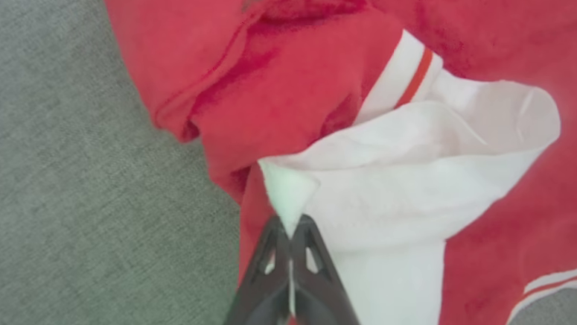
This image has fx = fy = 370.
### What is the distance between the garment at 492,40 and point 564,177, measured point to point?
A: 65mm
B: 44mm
A: 65mm

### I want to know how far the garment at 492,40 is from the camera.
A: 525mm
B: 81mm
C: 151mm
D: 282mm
C: 151mm

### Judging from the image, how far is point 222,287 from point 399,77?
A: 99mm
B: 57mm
A: 99mm

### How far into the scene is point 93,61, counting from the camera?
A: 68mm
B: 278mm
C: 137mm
C: 137mm

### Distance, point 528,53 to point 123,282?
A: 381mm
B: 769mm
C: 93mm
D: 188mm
D: 188mm

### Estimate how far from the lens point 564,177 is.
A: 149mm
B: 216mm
A: 149mm

